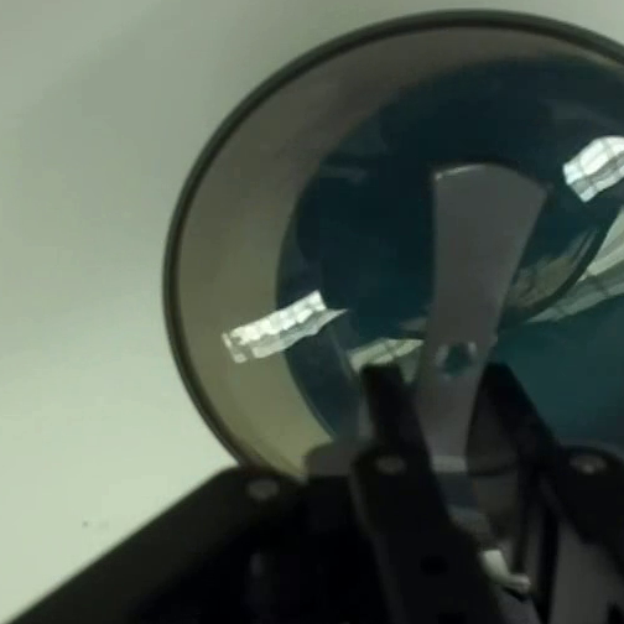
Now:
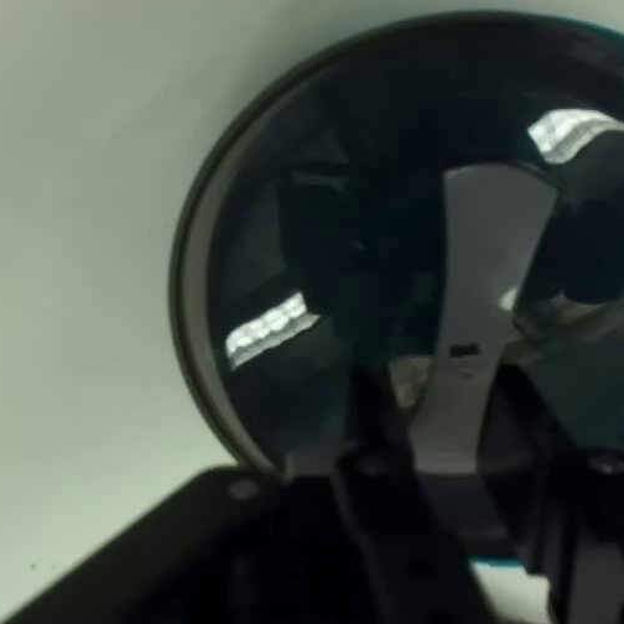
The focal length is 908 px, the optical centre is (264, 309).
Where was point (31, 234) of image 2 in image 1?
[113, 228]
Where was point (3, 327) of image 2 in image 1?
[78, 309]
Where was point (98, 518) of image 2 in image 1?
[149, 482]
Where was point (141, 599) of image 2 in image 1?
on the gripper
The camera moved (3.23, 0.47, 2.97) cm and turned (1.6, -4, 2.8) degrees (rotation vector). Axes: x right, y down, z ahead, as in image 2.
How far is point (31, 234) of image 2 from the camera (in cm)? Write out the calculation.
Match in image 1: (113, 228)
Lens distortion: small
With the camera's turn undone = (113, 228) rotated by (-1.6, 4, -2.8) degrees = (175, 260)
Parallax in x = 175 − 31 = 144 px
Pixels from centre = 175 − 264 = -89 px
Depth = (focal length × move right − pixels from centre × move ahead) ÷ parallax = (908 × 3.23 − (-89) × 2.97) ÷ 144 = (2932.84 − (-264.33)) ÷ 144 = 3197.17 ÷ 144 = 22.2 cm
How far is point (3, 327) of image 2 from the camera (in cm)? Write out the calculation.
Match in image 1: (78, 309)
Lens distortion: small
With the camera's turn undone = (78, 309) rotated by (-1.6, 4, -2.8) degrees = (144, 342)
Parallax in x = 144 − 3 = 141 px
Pixels from centre = 144 − 264 = -120 px
Depth = (focal length × move right − pixels from centre × move ahead) ÷ parallax = (908 × 3.23 − (-120) × 2.97) ÷ 141 = (2932.84 − (-356.4)) ÷ 141 = 3289.24 ÷ 141 = 23.3 cm
